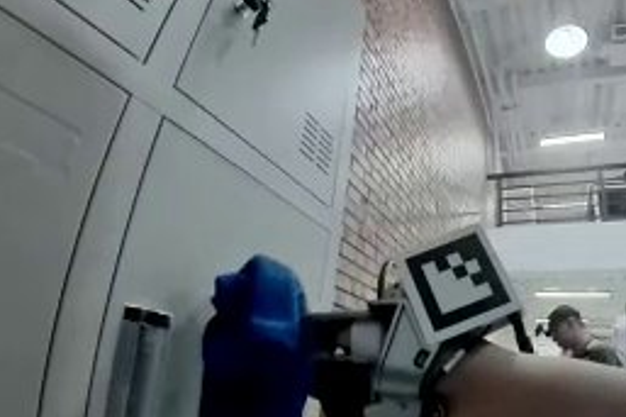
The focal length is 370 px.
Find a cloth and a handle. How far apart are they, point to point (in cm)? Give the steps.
Cloth: pixel (259, 352), depth ≈ 23.6 cm
Handle: pixel (135, 379), depth ≈ 23.4 cm
Difference in the image plane ≈ 9.4 cm
Depth difference = 23.6 − 23.4 = 0.2 cm
Total distance = √(difference in the image plane² + depth difference²) = √(9.4² + 0.2²) = 9.4 cm
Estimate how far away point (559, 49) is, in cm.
403.4
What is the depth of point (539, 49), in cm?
414.2
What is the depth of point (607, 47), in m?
3.79
